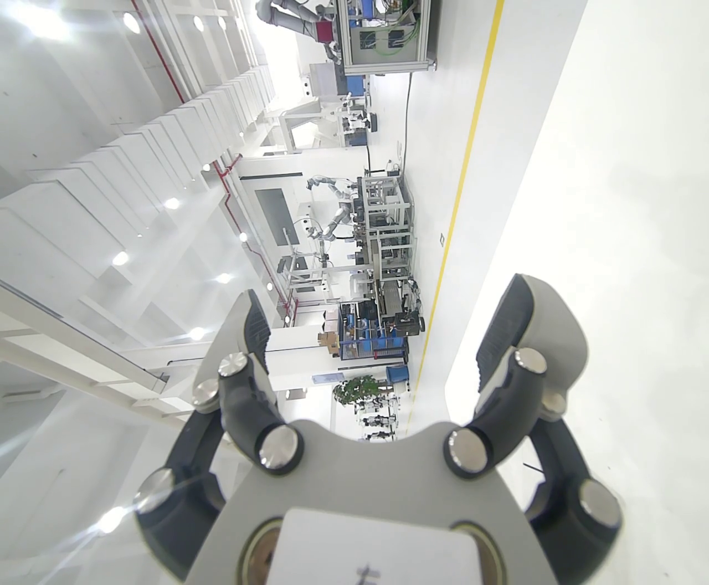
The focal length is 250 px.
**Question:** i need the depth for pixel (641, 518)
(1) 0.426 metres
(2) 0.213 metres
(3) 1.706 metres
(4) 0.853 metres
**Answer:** (2)

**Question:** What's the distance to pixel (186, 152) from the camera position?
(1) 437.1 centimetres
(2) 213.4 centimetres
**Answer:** (1)

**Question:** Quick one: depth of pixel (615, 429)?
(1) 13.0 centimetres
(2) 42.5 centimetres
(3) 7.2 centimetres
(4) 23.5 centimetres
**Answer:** (4)

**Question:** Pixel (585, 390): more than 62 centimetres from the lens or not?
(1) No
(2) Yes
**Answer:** (1)

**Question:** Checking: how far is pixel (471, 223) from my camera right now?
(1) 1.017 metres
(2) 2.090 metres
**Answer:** (2)

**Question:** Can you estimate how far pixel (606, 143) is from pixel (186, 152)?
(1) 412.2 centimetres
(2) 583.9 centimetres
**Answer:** (2)

